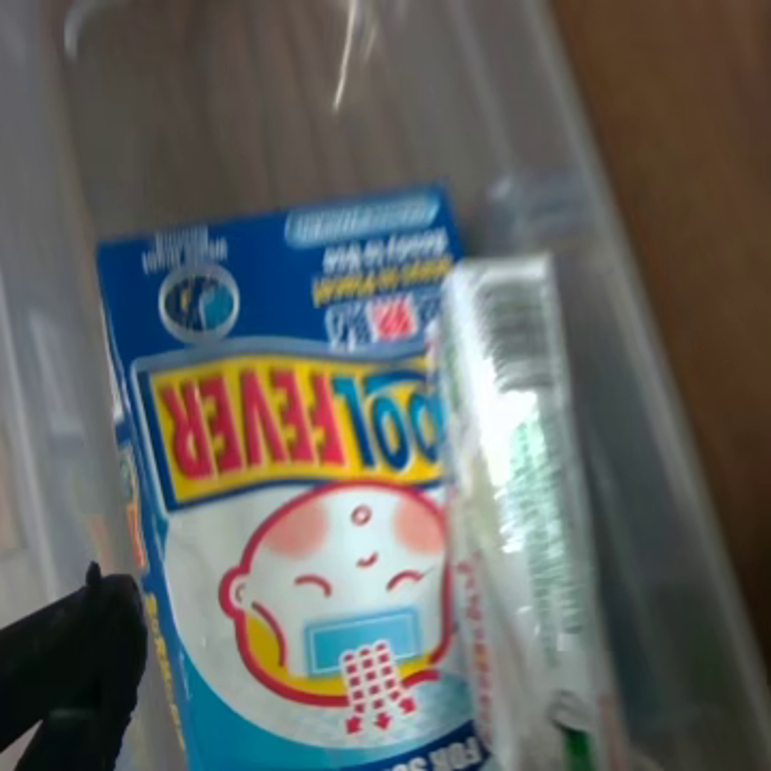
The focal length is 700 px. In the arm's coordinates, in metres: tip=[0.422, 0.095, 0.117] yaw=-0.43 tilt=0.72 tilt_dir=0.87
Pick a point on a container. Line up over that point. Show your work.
Container: pixel (71, 125)
Spot straight below the gripper: (407, 603)
Offset right in the image: about -0.111 m
Offset up in the image: about 0.146 m
Image right, in the arm's axes = (cos(yaw), sin(yaw)) = (cos(-0.43), sin(-0.43)) = (0.909, -0.417)
Image up, in the arm's axes = (-sin(yaw), cos(yaw)) = (0.417, 0.909)
Move = offset right * image right + offset up * image up = -0.111 * (0.909, -0.417) + 0.146 * (0.417, 0.909) = (-0.040, 0.179) m
Goal = tip + move = (0.422, 0.095) + (-0.040, 0.179) = (0.382, 0.274) m
Length of the move = sqrt((-0.040)^2 + 0.179^2) = 0.183 m
Lined up already (within 0.02 m)? 0.183 >= 0.02, so no
